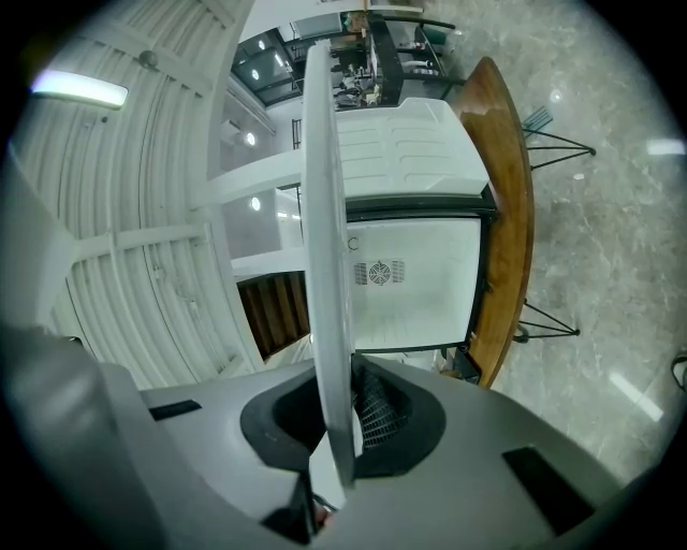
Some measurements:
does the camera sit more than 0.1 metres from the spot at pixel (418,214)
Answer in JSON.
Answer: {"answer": true}
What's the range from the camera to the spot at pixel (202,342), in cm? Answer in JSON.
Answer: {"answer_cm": 139.8}
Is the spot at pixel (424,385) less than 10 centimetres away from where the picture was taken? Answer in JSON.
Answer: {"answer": true}
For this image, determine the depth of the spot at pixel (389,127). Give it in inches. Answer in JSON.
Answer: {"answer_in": 13.7}
